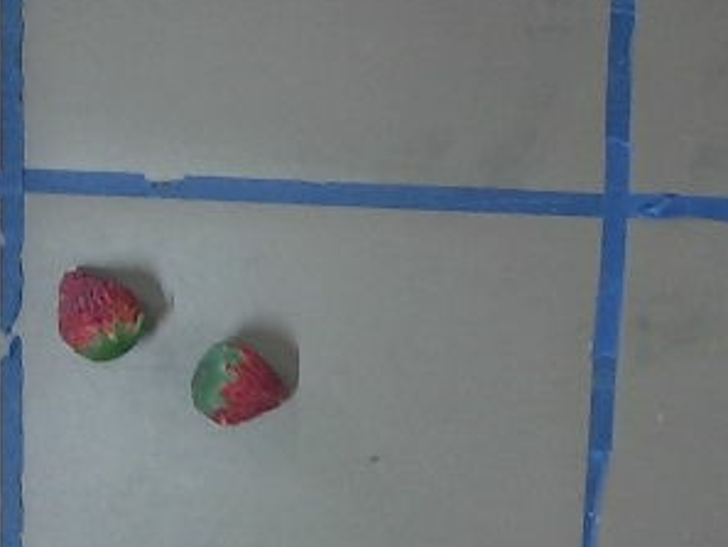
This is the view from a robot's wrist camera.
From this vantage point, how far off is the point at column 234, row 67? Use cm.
Somewhere near 45.9 cm.
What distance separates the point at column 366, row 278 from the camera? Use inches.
Looks like 18.4 in.
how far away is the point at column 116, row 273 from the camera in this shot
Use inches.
Somewhere near 18.8 in.
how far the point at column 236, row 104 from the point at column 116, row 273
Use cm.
Looks like 8.6 cm.
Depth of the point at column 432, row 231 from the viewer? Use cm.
Maybe 46.1 cm.
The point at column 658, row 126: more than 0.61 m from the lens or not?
No
